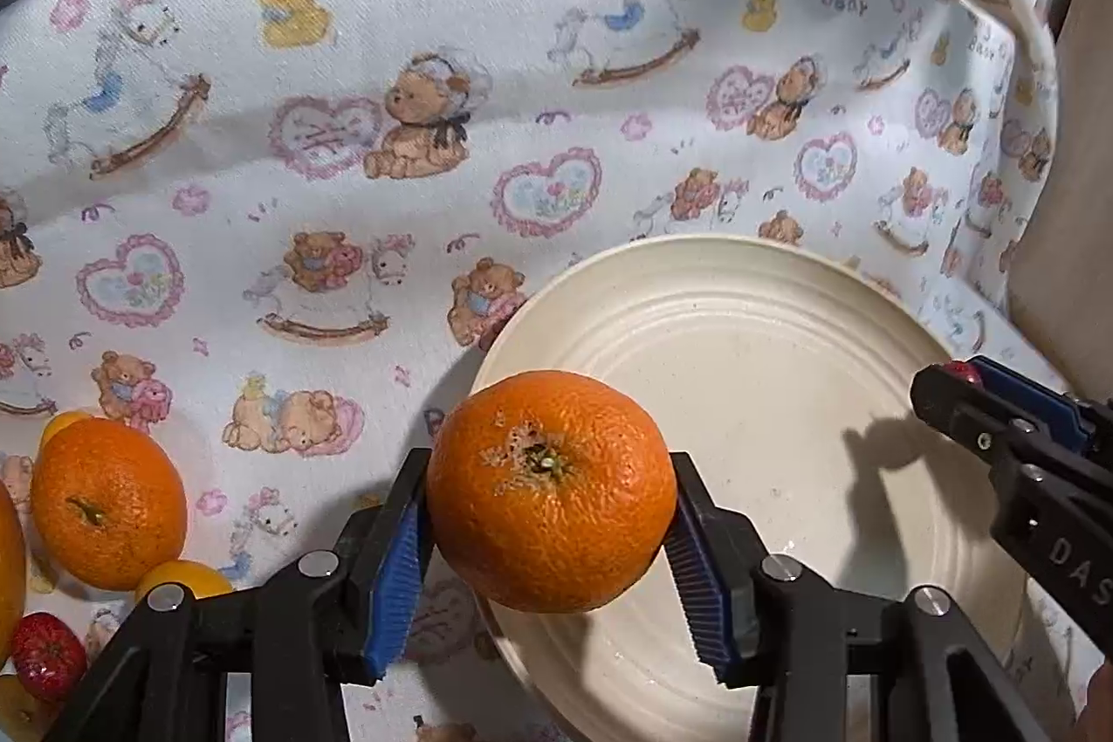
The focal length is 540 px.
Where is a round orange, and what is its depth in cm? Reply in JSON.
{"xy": [548, 480], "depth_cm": 8.7}
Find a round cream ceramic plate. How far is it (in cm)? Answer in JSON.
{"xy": [766, 361], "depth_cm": 18.6}
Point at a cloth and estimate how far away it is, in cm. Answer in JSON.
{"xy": [248, 259], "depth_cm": 13.6}
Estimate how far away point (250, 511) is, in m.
0.139
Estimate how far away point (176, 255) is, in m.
0.124
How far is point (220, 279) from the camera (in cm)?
13.6
